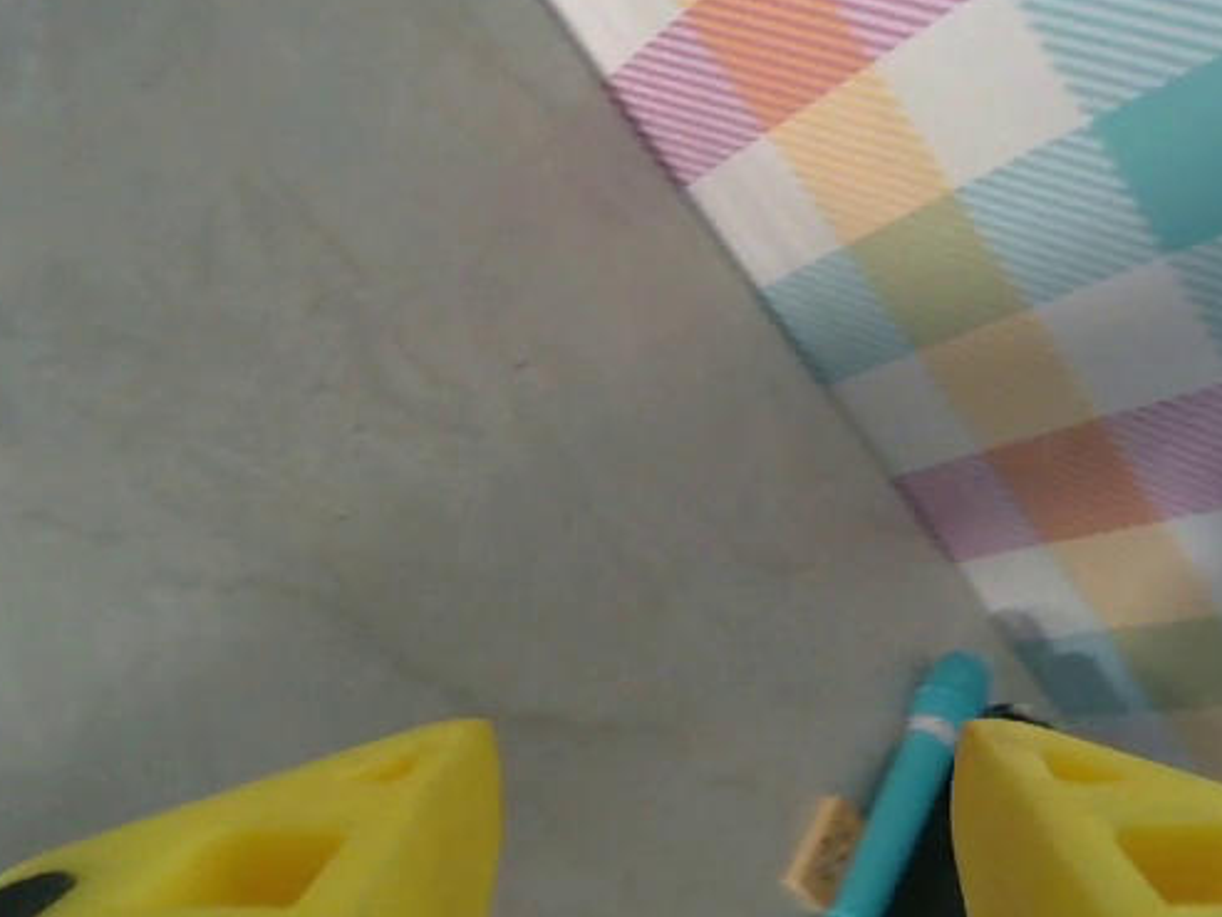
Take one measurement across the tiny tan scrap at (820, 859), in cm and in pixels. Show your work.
True size ≈ 6.7 cm
Endpoints: (801, 902), (847, 800)
Apparent size = √((847 − 801)² + (902 − 800)²) = 112 px
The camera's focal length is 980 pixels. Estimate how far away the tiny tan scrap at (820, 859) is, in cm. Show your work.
Depth = focal length × true size / apparent size = 980 × 6.7 / 112 = 58.6 cm
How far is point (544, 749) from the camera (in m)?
0.491
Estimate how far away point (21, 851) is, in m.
0.348
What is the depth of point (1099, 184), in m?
0.528
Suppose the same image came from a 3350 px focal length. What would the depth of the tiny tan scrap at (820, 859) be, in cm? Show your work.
Depth = focal length × true size / apparent size = 3350 × 6.7 / 112 = 200.4 cm
